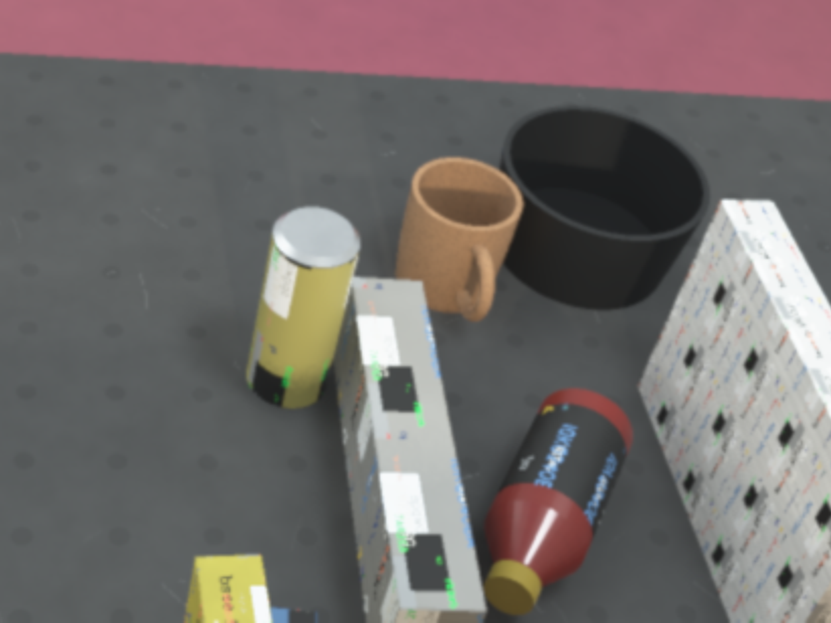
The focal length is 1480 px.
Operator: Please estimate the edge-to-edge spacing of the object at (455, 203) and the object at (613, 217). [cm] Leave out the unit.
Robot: 0.5
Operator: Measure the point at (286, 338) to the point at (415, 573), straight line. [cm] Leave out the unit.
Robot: 18.5
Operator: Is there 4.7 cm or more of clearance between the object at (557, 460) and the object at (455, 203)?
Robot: yep
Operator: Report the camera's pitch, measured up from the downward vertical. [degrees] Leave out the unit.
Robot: 47
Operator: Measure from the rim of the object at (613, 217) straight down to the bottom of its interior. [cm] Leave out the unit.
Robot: 7.0
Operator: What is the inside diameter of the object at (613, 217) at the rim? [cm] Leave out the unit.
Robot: 14.3
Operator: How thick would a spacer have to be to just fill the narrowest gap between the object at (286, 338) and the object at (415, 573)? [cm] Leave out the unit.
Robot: 0.7
